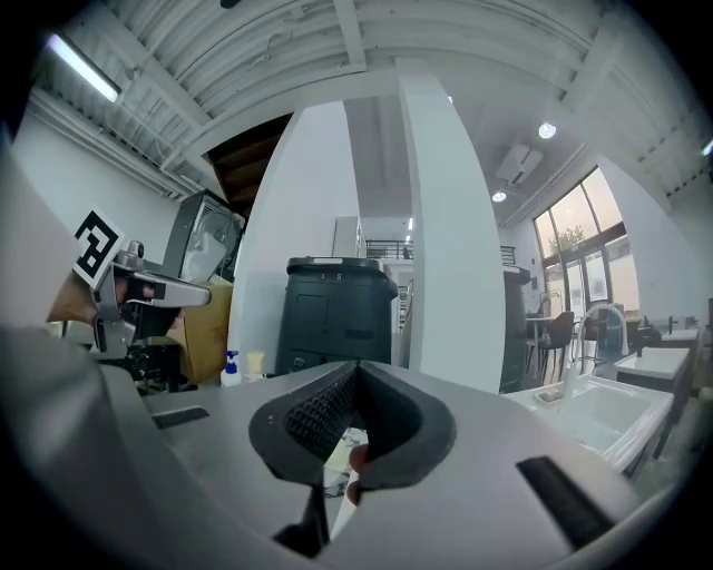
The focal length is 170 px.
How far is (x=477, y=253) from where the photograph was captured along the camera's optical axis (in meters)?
0.369

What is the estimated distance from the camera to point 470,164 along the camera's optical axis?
41.3 centimetres

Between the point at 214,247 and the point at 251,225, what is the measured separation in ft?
2.979

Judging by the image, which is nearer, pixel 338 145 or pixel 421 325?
pixel 421 325

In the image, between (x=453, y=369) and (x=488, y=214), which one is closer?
(x=453, y=369)

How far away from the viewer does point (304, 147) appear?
1138mm

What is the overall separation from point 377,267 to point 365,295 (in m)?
0.133

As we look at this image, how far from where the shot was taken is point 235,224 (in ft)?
5.075

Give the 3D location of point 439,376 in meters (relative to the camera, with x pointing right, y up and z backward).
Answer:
(0.189, -0.224, -0.335)

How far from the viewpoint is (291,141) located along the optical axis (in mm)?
953

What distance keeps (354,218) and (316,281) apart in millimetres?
1514

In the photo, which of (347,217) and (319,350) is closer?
(319,350)

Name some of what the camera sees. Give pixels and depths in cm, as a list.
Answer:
- blue-capped bottle [230,367]: 35.1 cm
- bin [333,313]: 73.3 cm

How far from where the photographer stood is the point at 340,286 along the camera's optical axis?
2.481 feet

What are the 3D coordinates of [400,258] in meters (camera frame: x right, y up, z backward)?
(1.616, 0.797, -6.203)

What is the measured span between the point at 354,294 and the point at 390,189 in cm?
495.9

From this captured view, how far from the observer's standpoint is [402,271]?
557.7cm

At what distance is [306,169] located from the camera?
123.0 cm
